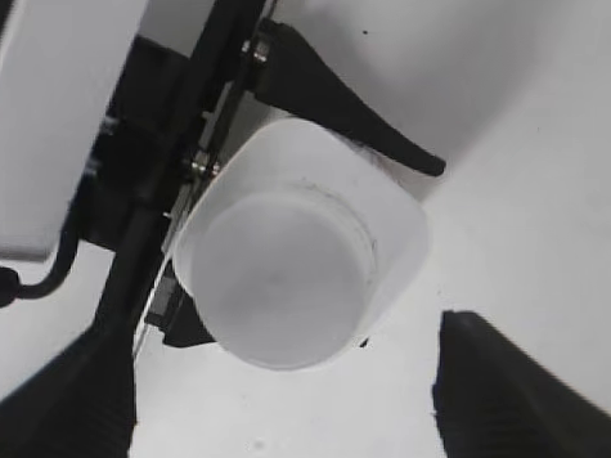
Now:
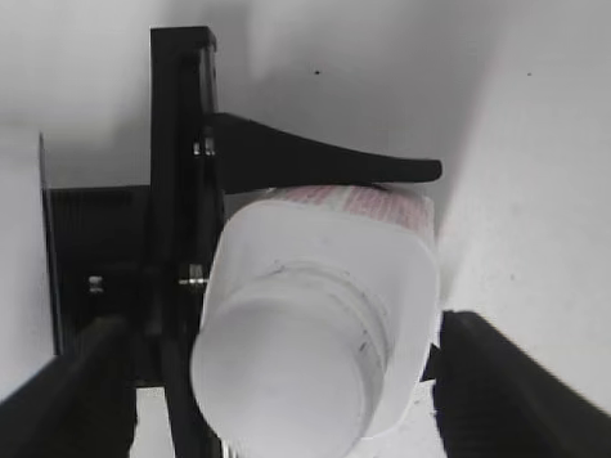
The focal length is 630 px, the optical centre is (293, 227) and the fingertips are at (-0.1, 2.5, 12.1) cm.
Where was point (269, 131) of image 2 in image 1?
[322, 65]
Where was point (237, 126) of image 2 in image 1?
[298, 46]
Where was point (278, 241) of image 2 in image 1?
[313, 162]
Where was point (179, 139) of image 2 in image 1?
[233, 29]
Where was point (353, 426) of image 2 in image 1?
[330, 347]
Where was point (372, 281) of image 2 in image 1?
[381, 234]
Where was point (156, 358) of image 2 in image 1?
[126, 220]
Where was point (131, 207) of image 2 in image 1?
[163, 70]
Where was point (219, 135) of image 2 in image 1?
[277, 45]
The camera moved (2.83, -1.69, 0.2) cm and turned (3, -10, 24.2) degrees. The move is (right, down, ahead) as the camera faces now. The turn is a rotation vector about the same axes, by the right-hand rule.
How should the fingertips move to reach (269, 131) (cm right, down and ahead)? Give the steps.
Match in image 1: (322, 65)
Lens distortion: small
Corrected for the turn = (322, 65) rotated by (-3, 10, -24.2) degrees = (367, 76)
Disparity in x = 367 - 269 = 98 px
Pixels from centre = 367 - 293 = 74 px
Depth = (focal length * move right - pixels from centre * move ahead) / disparity = (630 * 2.83 - 74 * 0.2) / 98 = (1782.9 - 14.8) / 98 = 1768.1 / 98 = 18.0 cm
Right of the camera = (x - centre x) * depth / focal length = (269 - 293) * 18.0 / 630 = -0.7 cm
Down from the camera = (y - centre y) * depth / focal length = (131 - 227) * 18.0 / 630 = -2.7 cm
Offset = (right, down, depth) - fingertips = (-0.7, -2.7, 18.0) - (-0.1, 2.5, 12.1) = (-0.6, -5.2, 5.9) cm
Would the fingertips close on that exact spot? no
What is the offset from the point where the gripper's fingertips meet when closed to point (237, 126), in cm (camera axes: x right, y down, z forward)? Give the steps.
Match in image 1: (298, 46)
Lens distortion: small
Corrected for the turn = (298, 46) rotated by (-3, 10, -24.2) degrees = (337, 70)
Disparity in x = 337 - 237 = 100 px
Pixels from centre = 337 - 293 = 44 px
Depth = (focal length * move right - pixels from centre * move ahead) / disparity = (630 * 2.83 - 44 * 0.2) / 100 = (1782.9 - 8.8) / 100 = 1774.1 / 100 = 17.7 cm
Right of the camera = (x - centre x) * depth / focal length = (237 - 293) * 17.7 / 630 = -1.6 cm
Down from the camera = (y - centre y) * depth / focal length = (126 - 227) * 17.7 / 630 = -2.8 cm
Offset = (right, down, depth) - fingertips = (-1.6, -2.8, 17.7) - (-0.1, 2.5, 12.1) = (-1.5, -5.3, 5.6) cm
Would the fingertips close on that exact spot? no
